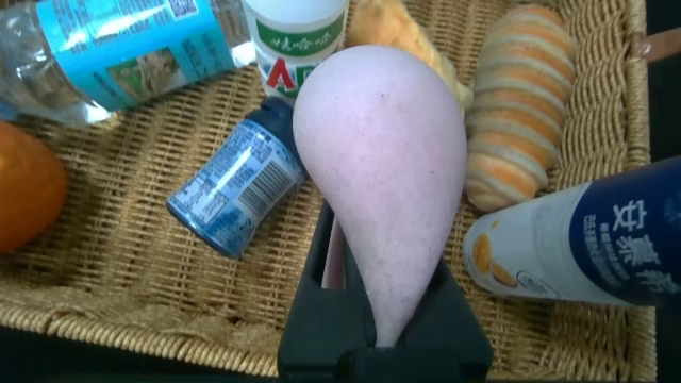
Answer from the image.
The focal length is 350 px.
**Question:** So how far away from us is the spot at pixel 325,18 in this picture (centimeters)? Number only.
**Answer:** 14.9

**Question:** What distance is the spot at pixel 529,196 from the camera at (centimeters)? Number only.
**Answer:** 20.3

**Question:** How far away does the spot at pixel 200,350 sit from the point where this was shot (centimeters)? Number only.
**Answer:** 14.4

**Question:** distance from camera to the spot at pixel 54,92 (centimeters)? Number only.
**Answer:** 18.5

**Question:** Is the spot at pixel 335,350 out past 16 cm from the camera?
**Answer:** no

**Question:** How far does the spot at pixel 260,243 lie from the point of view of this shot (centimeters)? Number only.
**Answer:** 21.7

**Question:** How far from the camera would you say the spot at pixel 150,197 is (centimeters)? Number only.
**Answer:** 21.7

